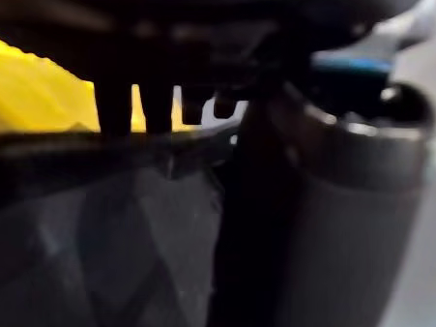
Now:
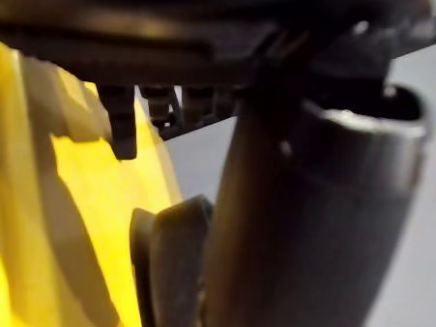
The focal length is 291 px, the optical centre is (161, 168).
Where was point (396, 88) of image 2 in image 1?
on the gripper
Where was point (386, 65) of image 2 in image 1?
on the gripper
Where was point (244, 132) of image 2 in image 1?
on the gripper
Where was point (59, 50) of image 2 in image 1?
on the gripper
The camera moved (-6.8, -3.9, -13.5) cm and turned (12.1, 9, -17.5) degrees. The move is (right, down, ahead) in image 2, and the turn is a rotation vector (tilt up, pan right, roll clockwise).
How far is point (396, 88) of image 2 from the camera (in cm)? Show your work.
In image 1: it moves with the camera, so can't triangulate
Depth ≈ 5.1 cm
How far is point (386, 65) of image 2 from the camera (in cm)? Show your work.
In image 1: it moves with the camera, so can't triangulate
Depth ≈ 5.1 cm
